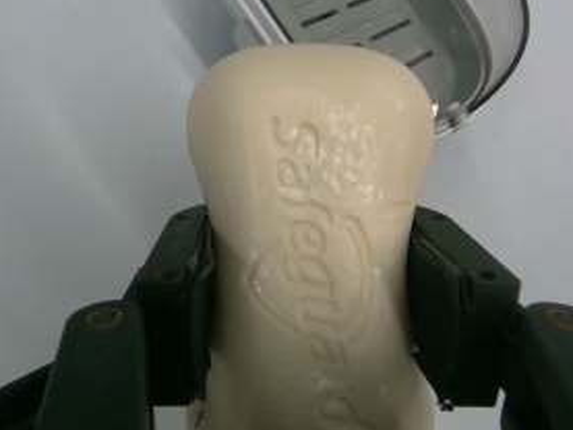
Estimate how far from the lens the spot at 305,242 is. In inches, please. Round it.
about 3 inches
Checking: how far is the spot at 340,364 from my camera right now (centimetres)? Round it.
about 8 centimetres
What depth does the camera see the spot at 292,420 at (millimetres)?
about 76 millimetres
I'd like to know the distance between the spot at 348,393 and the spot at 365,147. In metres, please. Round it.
about 0.04 metres
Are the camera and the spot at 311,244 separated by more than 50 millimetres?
yes
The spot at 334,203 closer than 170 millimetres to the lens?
yes
